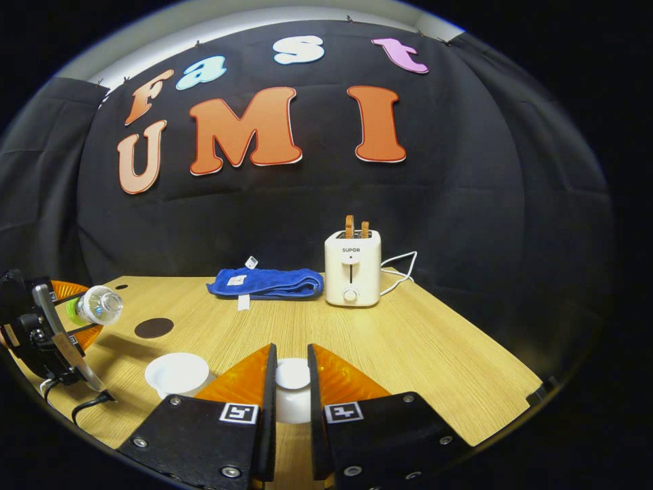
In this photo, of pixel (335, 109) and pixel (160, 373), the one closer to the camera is pixel (160, 373).
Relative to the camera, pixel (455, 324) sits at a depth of 33.0 cm.
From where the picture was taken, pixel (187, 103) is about 50.2 cm away.
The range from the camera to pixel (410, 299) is 46.3 cm.
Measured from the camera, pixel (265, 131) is 54.3 cm away.
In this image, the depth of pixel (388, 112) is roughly 51.1 cm.
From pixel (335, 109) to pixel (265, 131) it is 22.0 cm.
